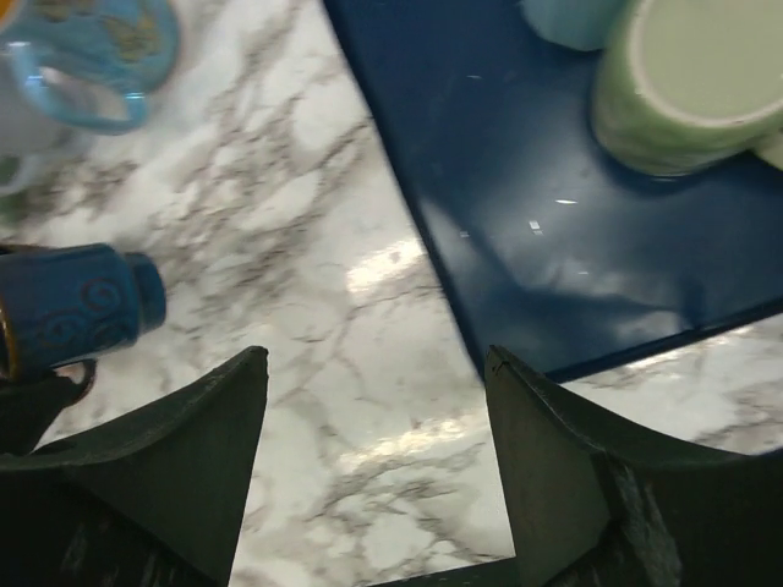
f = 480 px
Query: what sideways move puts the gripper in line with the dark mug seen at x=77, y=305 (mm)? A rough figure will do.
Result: 154 mm to the left, approximately.
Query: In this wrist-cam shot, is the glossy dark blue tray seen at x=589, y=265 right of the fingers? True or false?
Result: true
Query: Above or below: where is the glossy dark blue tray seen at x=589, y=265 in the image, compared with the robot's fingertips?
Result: The glossy dark blue tray seen at x=589, y=265 appears above the robot's fingertips in the image.
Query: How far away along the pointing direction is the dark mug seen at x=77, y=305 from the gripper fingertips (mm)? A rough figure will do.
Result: I'd say 72 mm.
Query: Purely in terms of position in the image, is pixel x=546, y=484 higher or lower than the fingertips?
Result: In the image, pixel x=546, y=484 appears lower than the fingertips.
